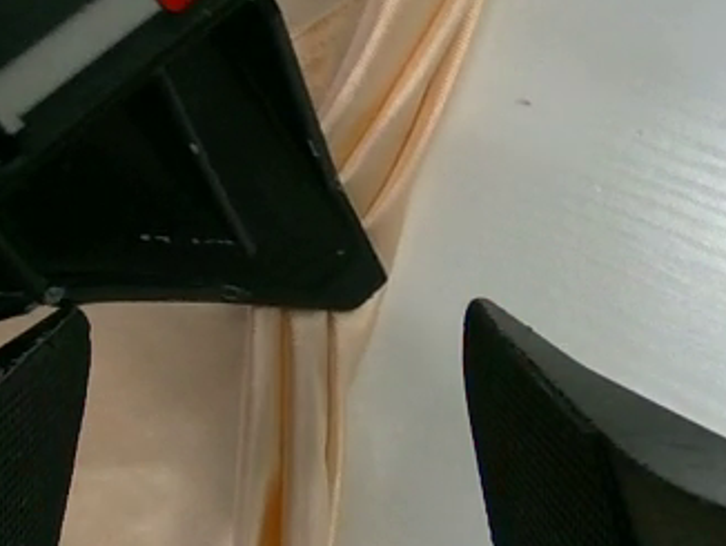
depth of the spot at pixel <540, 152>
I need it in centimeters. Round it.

20 cm

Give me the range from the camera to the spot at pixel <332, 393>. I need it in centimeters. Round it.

20 cm

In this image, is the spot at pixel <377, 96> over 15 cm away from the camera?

yes

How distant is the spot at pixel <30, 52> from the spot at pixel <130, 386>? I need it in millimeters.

115 mm

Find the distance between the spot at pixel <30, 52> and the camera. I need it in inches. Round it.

4 in

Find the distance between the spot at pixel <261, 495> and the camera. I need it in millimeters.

194 mm

